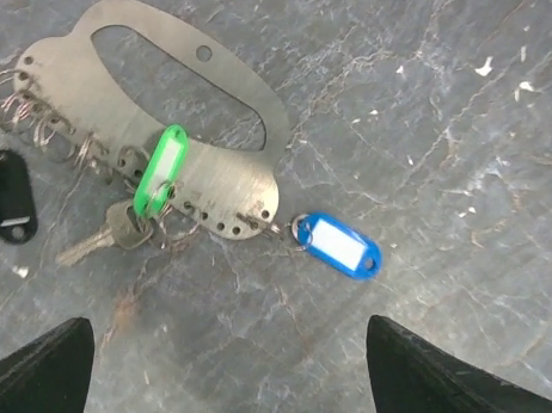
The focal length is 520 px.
Pushing the green tag at (171, 149) in a straight line until it touches the blue tag at (329, 239): which way does the green tag at (171, 149) travel in the camera's view, right or left? right
When shrinking the frame from the left edge only, which survives the crop longest, the green tag at (171, 149) or the blue tag at (329, 239)? the blue tag
If a gradient fades the image to black at its bottom edge, which of the green tag at (171, 149) or the key at (122, 233) would be dimmed more? the key
Is the left half of the image free of the key at (122, 233)? no
